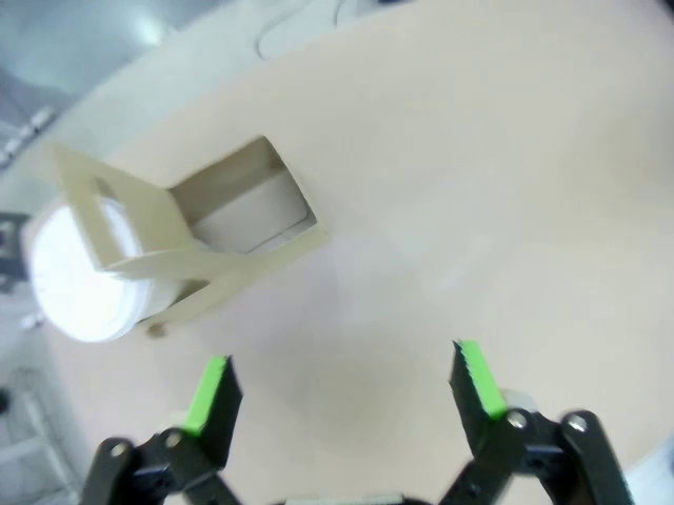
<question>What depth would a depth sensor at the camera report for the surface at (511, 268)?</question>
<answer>I'd estimate 34.4 cm.</answer>
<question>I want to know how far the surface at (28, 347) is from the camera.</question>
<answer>I'd say 133.1 cm.</answer>
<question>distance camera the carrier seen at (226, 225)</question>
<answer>Roughly 37.6 cm from the viewpoint.</answer>
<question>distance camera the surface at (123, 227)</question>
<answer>19.4 cm.</answer>
